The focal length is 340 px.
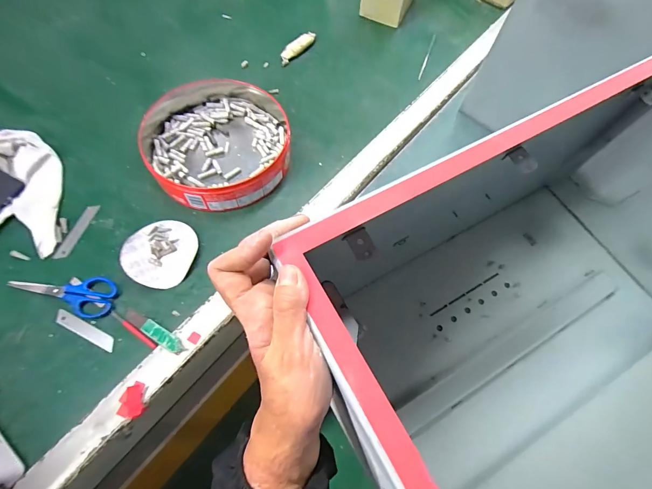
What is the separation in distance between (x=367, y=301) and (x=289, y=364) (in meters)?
0.344

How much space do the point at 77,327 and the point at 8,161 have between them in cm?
33.0

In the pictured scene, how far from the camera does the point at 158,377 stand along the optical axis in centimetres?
46.0

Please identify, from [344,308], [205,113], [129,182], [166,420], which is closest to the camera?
[344,308]

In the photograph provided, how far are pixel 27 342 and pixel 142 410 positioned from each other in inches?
8.00

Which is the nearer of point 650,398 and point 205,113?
point 650,398

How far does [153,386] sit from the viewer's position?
45.8 centimetres

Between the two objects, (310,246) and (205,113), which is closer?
(310,246)

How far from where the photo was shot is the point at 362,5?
77.5cm

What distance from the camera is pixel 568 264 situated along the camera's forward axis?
0.565 m

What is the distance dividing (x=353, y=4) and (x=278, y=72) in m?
0.284

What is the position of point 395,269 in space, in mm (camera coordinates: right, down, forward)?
(113, 40, 548)

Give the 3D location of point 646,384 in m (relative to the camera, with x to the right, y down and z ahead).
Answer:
(0.389, 0.170, 0.412)

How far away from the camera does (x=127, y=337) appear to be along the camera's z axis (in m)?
0.490

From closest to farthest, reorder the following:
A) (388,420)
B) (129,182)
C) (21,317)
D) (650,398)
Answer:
1. (388,420)
2. (650,398)
3. (21,317)
4. (129,182)

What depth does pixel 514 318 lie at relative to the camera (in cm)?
52.6

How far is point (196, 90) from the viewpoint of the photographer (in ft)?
2.208

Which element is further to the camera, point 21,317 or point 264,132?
point 264,132

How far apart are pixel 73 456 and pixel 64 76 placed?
769mm

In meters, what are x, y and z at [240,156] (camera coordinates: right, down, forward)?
(-0.156, -0.160, 0.620)

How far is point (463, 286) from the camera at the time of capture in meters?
0.543

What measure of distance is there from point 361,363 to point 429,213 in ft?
1.283

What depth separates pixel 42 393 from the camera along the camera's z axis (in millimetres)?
450
